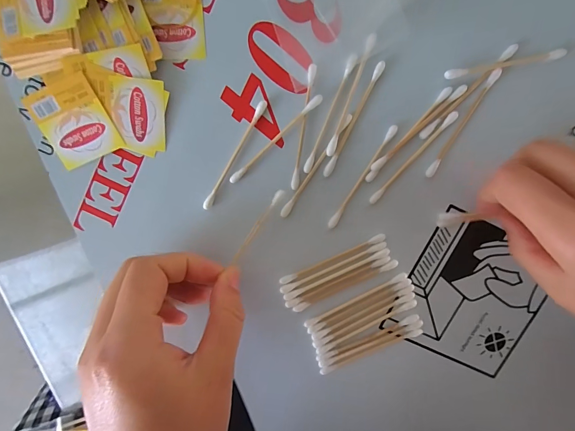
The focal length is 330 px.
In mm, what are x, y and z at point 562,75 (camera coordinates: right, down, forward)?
(161, -82, 182)

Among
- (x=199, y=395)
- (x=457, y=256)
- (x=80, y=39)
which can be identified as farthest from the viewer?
(x=457, y=256)

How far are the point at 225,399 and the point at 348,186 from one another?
5.21 inches

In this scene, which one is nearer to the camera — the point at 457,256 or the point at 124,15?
the point at 124,15

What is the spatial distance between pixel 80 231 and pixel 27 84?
3.45 inches

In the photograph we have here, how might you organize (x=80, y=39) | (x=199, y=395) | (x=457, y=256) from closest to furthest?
(x=199, y=395)
(x=80, y=39)
(x=457, y=256)

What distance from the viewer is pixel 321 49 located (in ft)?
0.613

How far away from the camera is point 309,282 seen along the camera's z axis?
20.7 cm

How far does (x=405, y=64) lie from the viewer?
0.184m

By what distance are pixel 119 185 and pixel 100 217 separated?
0.023 metres

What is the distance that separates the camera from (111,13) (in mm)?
181

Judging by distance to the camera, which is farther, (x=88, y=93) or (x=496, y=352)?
(x=496, y=352)

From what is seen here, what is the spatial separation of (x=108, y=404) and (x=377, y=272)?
15.1 cm

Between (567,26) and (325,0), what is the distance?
0.140 m

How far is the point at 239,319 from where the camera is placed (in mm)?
180

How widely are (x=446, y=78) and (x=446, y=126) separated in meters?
0.027

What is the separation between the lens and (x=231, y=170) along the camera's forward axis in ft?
0.649

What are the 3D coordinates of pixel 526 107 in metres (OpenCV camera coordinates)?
(0.142, -0.064, 0.186)

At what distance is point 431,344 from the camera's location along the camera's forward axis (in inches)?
8.34

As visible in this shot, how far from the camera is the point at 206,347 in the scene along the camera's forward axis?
0.167 metres

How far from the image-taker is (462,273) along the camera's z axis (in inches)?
8.08

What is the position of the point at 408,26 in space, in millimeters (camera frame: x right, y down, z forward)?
(68, -105, 179)

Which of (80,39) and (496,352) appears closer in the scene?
(80,39)
